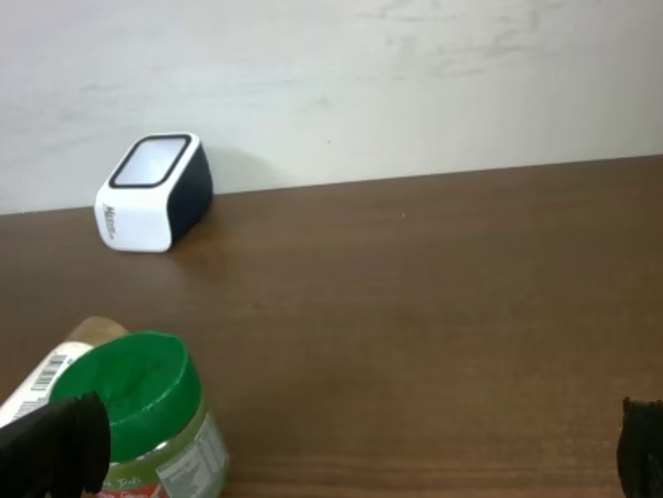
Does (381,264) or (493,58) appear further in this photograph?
(493,58)

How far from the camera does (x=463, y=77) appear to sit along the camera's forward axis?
1.825 ft

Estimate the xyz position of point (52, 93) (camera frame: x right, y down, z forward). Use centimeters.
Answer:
(-32.8, -18.2, 61.7)

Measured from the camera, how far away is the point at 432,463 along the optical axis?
0.283m

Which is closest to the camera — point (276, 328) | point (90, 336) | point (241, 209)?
point (90, 336)

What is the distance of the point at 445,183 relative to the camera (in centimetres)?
59.1

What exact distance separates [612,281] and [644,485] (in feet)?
1.150

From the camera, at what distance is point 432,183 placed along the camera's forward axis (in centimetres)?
59.6

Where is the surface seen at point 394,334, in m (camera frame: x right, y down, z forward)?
(0.046, 0.062, 0.380)

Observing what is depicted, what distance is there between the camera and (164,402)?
0.240 metres

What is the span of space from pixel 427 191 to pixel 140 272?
31.5cm

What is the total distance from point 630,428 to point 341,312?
1.072 ft

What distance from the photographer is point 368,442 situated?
0.990 feet

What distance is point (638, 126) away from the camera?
0.562 metres

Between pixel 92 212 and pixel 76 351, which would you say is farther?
pixel 92 212

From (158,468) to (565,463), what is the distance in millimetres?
205

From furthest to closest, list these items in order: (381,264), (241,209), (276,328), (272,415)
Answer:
(241,209)
(381,264)
(276,328)
(272,415)

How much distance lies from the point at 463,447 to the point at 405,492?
4.2 centimetres

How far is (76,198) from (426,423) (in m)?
0.570

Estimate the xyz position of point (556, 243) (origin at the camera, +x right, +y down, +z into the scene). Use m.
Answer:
(0.198, -0.005, 0.452)

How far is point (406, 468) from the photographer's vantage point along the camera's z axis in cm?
28.3

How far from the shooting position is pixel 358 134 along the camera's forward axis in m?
0.601

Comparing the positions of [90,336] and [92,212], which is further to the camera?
[92,212]
